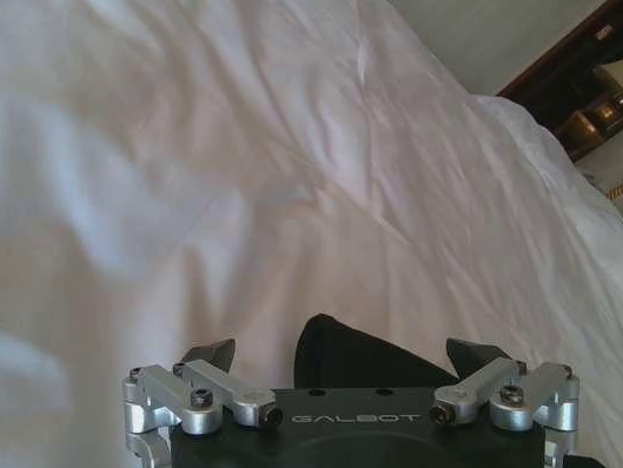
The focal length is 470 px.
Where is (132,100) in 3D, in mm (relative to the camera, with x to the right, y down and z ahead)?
(-98, -73, 257)

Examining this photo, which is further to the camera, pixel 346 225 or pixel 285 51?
pixel 285 51

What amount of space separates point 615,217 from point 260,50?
3.874ft

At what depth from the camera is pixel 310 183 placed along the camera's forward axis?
36.1 cm

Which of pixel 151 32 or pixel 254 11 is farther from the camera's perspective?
pixel 254 11

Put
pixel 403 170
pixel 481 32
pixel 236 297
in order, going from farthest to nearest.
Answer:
1. pixel 481 32
2. pixel 403 170
3. pixel 236 297

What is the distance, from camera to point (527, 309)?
0.58 metres

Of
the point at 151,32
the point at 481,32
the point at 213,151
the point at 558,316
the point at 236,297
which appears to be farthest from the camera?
the point at 481,32

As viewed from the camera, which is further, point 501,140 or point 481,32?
point 481,32

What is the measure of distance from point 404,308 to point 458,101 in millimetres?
925

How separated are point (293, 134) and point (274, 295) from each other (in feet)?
0.61

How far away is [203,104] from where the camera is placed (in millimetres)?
310

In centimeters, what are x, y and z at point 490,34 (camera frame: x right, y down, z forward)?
(129.3, -143.7, 334.2)

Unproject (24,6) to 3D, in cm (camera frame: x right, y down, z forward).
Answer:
(-16.1, -12.7, 26.2)

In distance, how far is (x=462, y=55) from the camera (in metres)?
3.44

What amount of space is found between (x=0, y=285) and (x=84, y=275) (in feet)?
0.10

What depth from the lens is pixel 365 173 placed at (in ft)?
1.39

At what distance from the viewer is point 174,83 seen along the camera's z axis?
0.30m

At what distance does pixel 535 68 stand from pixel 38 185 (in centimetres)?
383.9

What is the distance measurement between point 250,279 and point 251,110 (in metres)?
0.17

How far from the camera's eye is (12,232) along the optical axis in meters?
0.17

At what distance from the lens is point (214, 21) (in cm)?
41.9

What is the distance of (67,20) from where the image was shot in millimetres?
267
